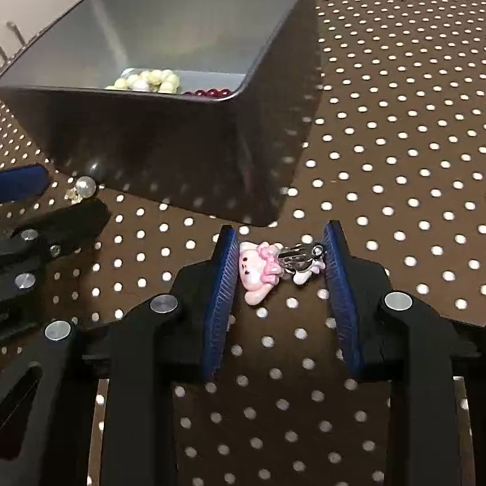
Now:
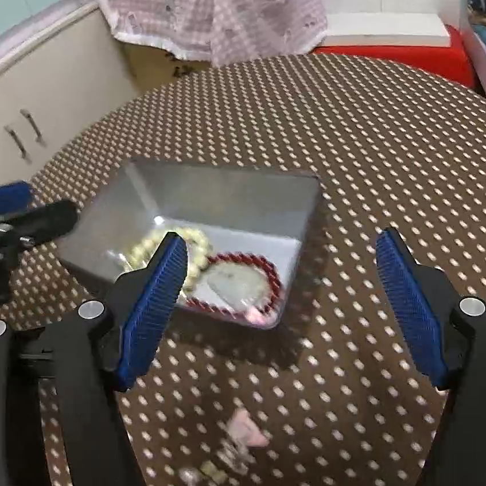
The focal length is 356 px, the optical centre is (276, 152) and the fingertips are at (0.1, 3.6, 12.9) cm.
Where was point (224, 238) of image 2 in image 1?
[197, 79]
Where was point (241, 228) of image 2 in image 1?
[217, 70]
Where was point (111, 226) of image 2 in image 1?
[68, 63]
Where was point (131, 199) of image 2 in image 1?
[98, 44]
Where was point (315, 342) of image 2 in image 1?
[302, 189]
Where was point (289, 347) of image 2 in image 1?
[269, 196]
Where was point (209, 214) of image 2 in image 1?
[183, 62]
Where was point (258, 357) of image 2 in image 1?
[226, 209]
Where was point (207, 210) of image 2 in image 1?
[181, 59]
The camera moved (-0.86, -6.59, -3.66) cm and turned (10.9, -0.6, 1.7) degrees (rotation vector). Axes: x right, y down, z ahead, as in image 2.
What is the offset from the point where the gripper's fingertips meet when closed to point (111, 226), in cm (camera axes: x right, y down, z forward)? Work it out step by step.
In image 1: (68, 63)
Lens distortion: too large to triangulate
Estimated depth ≈ 22.8 cm
Right of the camera ≈ -11.7 cm
Down from the camera ≈ 5.3 cm
From the fingertips = (right, down, depth) − fingertips = (-11.7, 5.3, 22.8) − (0.1, 3.6, 12.9) = (-11.8, 1.7, 9.9) cm
Would closing now pinch that exact spot? no
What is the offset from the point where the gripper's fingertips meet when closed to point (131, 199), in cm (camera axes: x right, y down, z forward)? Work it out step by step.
In image 1: (98, 44)
Lens distortion: too large to triangulate
Estimated depth ≈ 24.9 cm
Right of the camera ≈ -10.9 cm
Down from the camera ≈ 3.6 cm
From the fingertips = (right, down, depth) − fingertips = (-10.9, 3.6, 24.9) − (0.1, 3.6, 12.9) = (-11.0, 0.0, 12.0) cm
Would closing now pinch that exact spot? no
